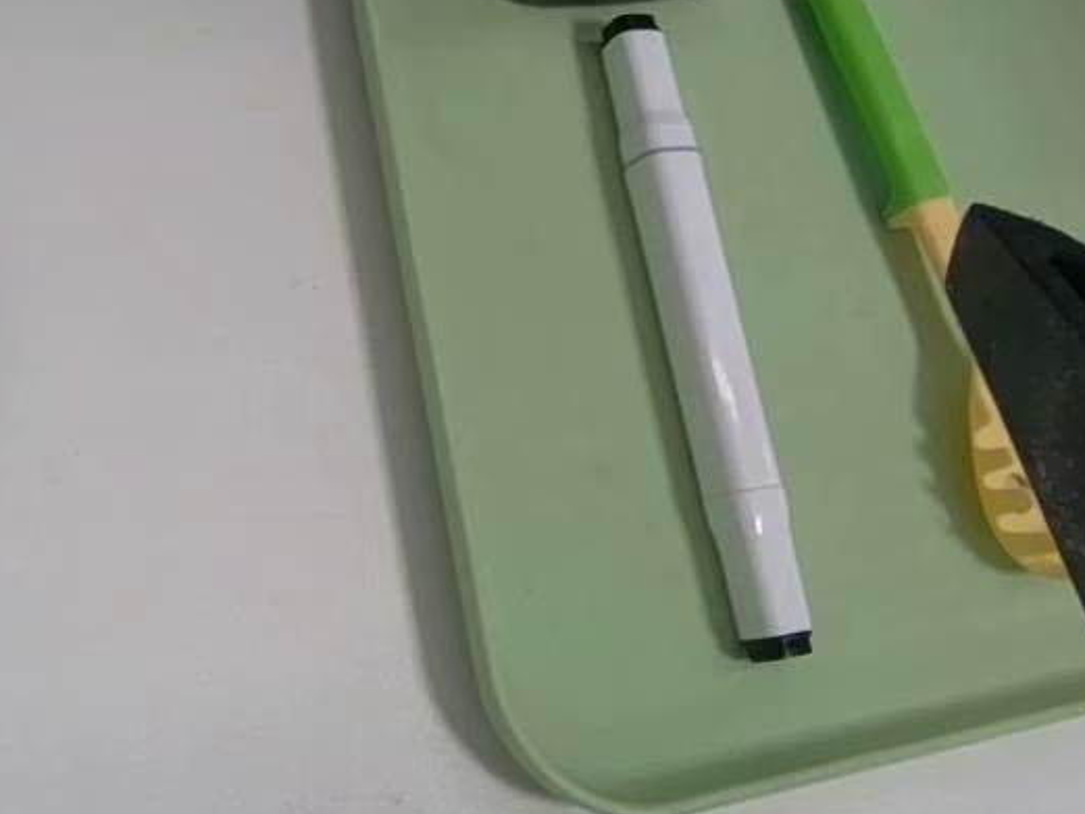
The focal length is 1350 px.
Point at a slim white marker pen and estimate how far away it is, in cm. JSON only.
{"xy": [665, 171], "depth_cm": 31.4}
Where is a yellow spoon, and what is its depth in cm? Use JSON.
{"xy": [923, 213], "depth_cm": 34.0}
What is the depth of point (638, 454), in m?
0.30
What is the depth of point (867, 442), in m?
0.33
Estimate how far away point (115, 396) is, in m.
0.27
